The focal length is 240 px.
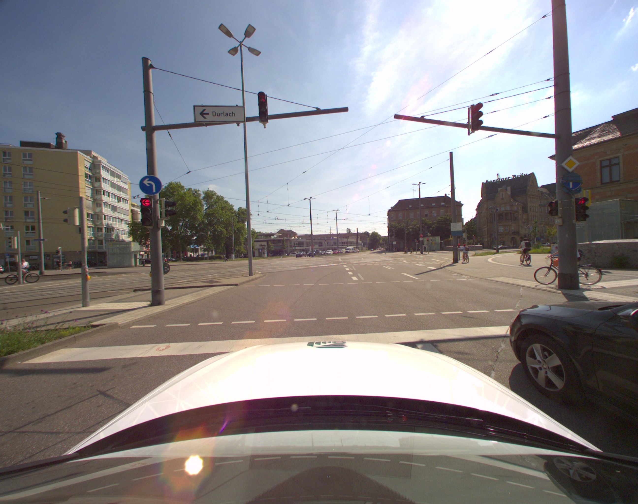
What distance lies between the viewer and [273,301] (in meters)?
7.55

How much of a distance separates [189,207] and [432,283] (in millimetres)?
59482

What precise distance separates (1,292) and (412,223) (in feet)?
269

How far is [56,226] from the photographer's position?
151ft

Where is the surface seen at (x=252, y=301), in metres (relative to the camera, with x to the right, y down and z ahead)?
(-2.22, 1.56, 7.49)

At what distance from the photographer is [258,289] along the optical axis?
32.6 feet

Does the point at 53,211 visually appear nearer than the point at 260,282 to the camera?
No

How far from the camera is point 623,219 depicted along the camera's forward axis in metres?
17.3

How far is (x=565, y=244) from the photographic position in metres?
19.9

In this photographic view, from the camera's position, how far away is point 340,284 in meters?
11.1

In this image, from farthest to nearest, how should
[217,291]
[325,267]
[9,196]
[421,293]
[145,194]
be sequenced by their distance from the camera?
[9,196] > [325,267] > [217,291] > [421,293] > [145,194]

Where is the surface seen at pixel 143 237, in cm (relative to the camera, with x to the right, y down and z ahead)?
(-4071, -301, 5411)

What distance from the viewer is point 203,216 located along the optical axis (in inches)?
2666

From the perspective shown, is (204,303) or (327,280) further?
(327,280)

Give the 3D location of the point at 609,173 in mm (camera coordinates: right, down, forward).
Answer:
(28221, -7544, 23558)

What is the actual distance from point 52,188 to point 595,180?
82.6 m

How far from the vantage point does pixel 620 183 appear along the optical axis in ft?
74.4

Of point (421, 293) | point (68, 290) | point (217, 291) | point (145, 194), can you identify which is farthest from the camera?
point (68, 290)

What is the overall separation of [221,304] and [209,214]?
63469 mm

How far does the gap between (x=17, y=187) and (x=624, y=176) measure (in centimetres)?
8825

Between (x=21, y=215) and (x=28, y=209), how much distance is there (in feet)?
5.17

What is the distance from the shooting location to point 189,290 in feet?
34.1

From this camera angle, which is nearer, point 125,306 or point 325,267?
point 125,306
